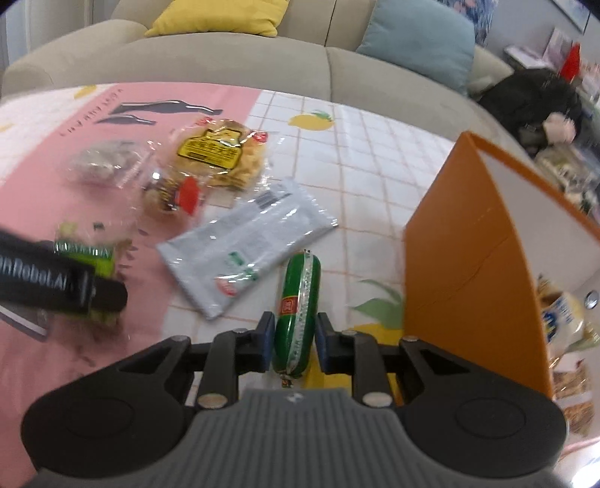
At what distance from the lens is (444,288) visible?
0.152m

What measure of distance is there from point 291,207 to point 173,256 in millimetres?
101

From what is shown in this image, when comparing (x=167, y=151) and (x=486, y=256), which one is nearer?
(x=486, y=256)

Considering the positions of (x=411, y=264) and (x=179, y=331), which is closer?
(x=179, y=331)

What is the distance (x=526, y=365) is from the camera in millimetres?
68

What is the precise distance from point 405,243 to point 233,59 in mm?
539

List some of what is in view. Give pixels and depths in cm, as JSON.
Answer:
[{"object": "beige sofa", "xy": [263, 63], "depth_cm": 50.8}, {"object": "green sausage", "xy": [298, 312], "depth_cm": 13.8}]

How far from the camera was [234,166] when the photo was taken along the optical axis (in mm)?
230

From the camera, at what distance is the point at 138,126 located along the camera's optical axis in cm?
28.9

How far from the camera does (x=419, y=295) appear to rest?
0.604 feet

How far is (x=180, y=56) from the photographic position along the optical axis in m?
0.487

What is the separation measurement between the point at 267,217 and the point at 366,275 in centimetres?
8.9

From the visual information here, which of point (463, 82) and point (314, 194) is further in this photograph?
point (463, 82)

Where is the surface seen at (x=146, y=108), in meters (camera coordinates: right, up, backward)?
(-0.214, 0.207, -0.322)

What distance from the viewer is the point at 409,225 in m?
0.248

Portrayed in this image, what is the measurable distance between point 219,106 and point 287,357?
0.357 meters

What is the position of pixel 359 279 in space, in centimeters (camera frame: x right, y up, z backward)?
(4.8, -2.0, -21.2)

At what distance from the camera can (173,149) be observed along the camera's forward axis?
0.755 ft
